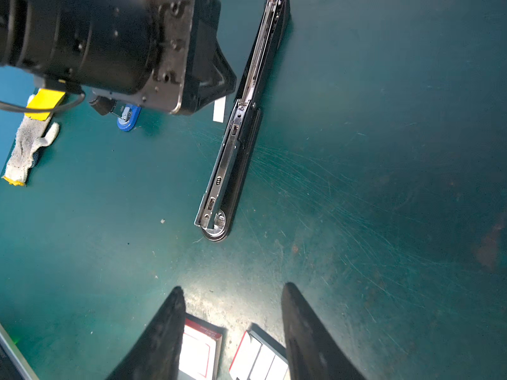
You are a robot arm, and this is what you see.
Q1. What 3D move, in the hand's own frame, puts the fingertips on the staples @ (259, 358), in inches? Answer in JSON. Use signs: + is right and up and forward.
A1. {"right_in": 1.1, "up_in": -5.5, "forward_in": 1.6}

